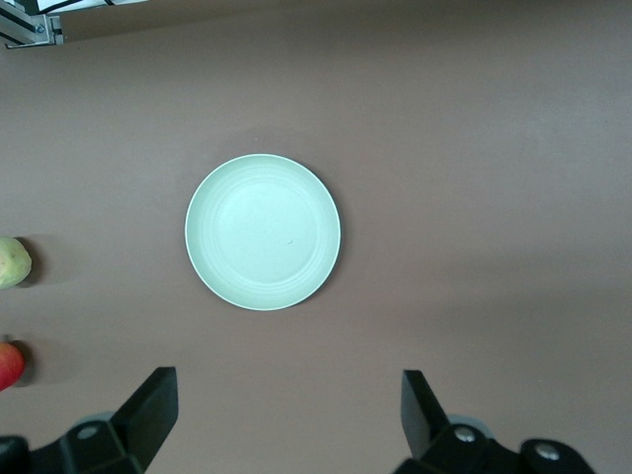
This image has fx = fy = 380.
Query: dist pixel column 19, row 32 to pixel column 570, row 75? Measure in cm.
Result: 78.3 cm
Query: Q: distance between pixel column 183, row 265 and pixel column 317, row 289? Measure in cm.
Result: 21.1 cm
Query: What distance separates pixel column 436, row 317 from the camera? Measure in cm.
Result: 56.5 cm
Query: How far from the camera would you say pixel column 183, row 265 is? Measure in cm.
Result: 58.9 cm
